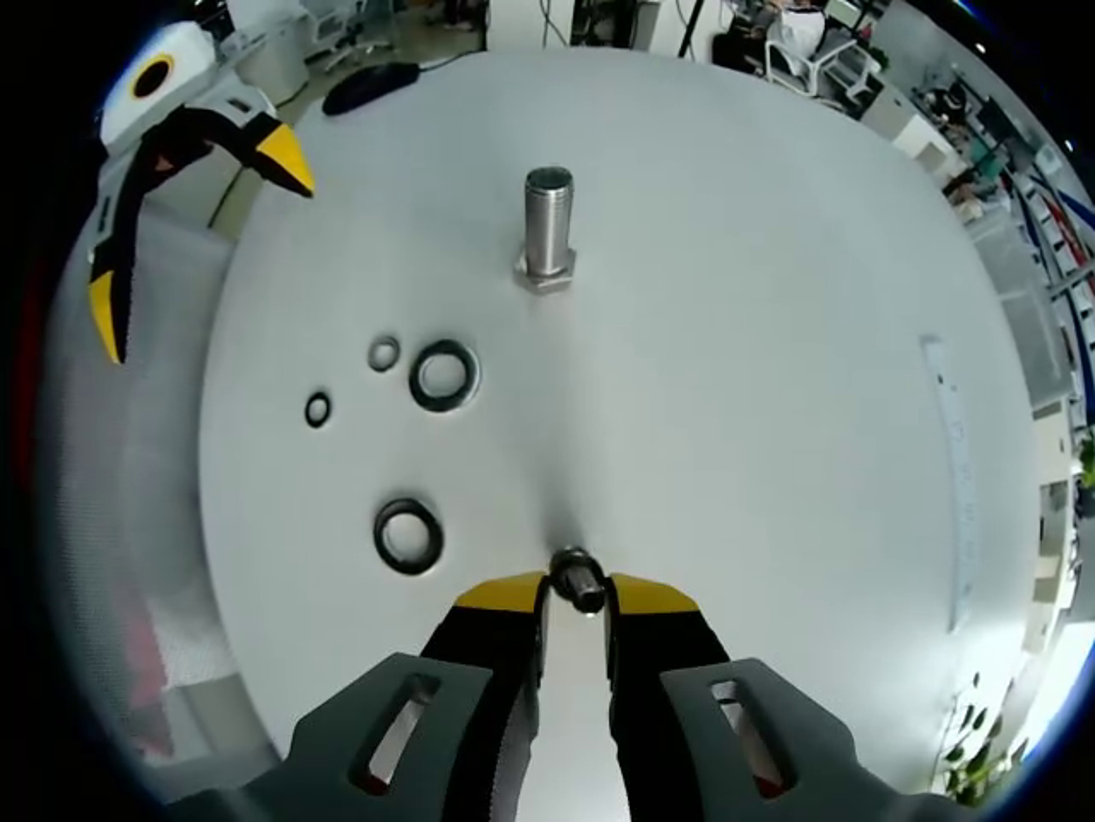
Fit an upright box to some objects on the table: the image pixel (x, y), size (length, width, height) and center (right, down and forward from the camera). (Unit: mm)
- large silver hex bolt: [546, 262], [25, 24, 66], [-1, -75, 150] mm

